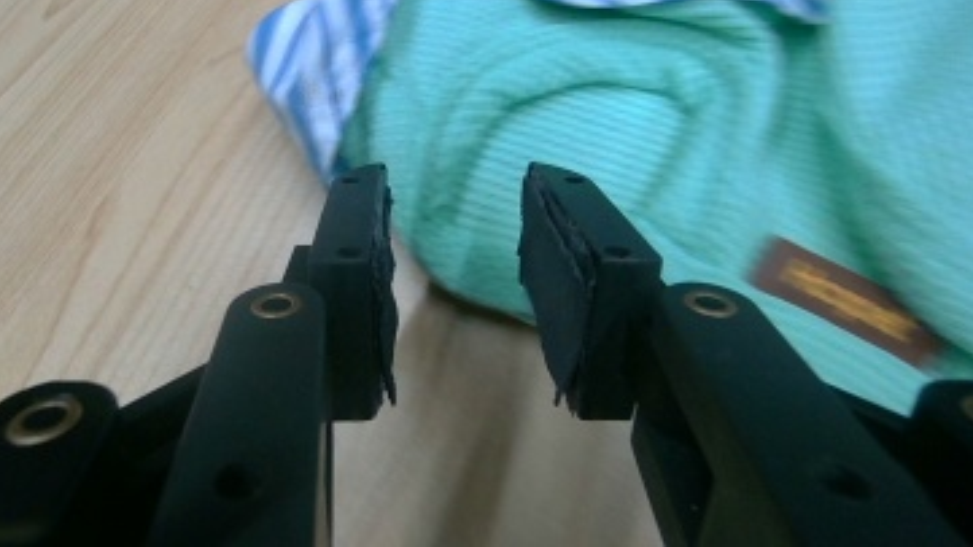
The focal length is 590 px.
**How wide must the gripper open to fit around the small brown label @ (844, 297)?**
Approx. 0.4 in.

